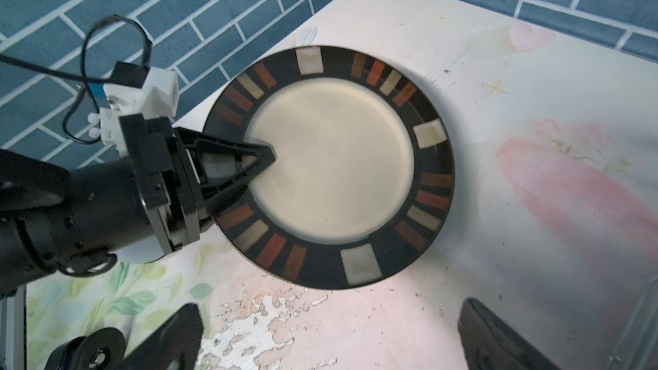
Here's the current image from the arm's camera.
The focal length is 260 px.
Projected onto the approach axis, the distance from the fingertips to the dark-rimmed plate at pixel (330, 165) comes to 16.2 cm.
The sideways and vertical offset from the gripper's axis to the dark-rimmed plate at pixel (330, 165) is 0.7 cm right and 2.7 cm down.
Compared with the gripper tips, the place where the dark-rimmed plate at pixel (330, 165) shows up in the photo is higher.
